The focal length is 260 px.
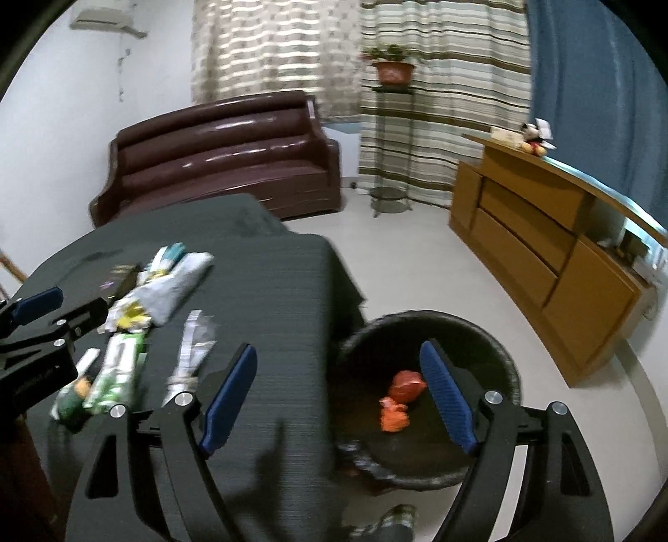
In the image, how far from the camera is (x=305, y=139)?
1865 millimetres

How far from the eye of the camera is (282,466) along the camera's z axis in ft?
0.368

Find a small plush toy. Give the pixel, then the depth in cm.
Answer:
(534, 138), 82.5 cm

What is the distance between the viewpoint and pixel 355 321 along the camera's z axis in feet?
1.270

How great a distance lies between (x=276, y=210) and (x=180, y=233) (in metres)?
1.346

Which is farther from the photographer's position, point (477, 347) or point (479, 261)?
point (479, 261)

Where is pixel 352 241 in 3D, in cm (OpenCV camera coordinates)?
(8.5, -23.4, 152.2)

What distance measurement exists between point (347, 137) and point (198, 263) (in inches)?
86.14

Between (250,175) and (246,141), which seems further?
(246,141)

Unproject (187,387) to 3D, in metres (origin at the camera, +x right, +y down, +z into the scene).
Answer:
(-0.101, 0.072, 0.139)

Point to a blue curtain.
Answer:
(592, 84)

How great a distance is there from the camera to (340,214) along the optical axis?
1.825 meters

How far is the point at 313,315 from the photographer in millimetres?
211

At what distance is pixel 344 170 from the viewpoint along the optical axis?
223.7 centimetres

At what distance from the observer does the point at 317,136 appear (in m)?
1.719

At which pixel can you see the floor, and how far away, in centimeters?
(417, 259), 135.6 centimeters

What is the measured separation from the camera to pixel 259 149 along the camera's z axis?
1765 mm

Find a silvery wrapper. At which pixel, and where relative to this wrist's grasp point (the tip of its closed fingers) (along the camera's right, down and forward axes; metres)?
[190,355], offset (-0.108, 0.018, 0.029)

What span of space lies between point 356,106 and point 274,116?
27.57 inches

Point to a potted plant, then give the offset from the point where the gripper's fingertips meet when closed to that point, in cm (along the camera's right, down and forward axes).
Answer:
(392, 67), offset (34.1, -137.9, 104.1)

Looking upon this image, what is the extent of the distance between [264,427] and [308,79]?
2.420 m

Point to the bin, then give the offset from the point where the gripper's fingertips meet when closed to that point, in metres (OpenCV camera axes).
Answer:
(496, 355), offset (0.202, 0.060, 0.145)

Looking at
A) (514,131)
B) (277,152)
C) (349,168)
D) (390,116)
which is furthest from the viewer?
(349,168)
